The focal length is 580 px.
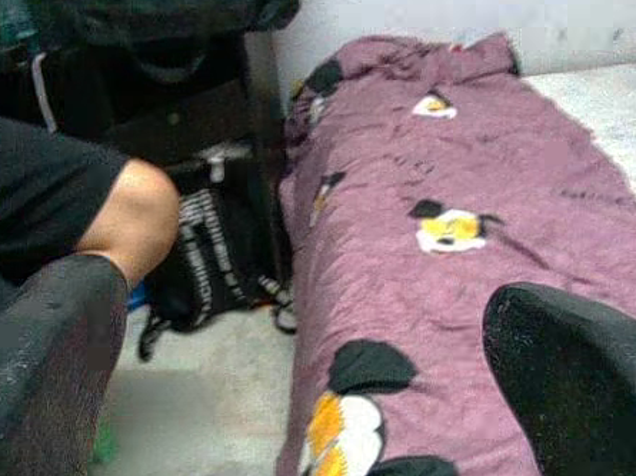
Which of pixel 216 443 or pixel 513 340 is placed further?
pixel 216 443

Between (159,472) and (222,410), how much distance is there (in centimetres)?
16.2

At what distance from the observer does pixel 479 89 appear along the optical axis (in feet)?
4.145

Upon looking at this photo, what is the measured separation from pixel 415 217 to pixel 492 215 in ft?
0.343

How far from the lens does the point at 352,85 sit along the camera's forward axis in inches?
52.86

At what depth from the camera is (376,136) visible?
110.3 centimetres

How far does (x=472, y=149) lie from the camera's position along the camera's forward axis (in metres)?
1.017

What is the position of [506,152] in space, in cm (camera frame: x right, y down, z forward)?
(31.2, -14.2, 99.3)

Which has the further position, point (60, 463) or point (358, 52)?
point (358, 52)

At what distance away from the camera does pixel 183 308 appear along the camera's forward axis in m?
1.283

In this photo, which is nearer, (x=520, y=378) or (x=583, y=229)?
(x=520, y=378)

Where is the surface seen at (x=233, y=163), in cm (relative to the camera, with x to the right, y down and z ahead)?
(-17.9, -15.7, 122.1)

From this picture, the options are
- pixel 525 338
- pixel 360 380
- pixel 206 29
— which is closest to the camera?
pixel 525 338

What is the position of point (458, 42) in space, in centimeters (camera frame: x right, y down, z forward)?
(33.3, -46.8, 142.8)

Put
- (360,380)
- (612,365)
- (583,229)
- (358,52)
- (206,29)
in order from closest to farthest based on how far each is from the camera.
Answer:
(612,365)
(360,380)
(583,229)
(206,29)
(358,52)

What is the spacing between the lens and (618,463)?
2.74 inches

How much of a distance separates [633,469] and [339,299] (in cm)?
65.3

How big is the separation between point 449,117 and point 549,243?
453 mm

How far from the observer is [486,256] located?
741 mm

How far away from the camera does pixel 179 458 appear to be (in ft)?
3.339

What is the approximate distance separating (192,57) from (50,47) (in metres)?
0.309

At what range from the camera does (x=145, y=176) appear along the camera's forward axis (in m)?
0.757

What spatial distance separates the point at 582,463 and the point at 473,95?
122.6 centimetres
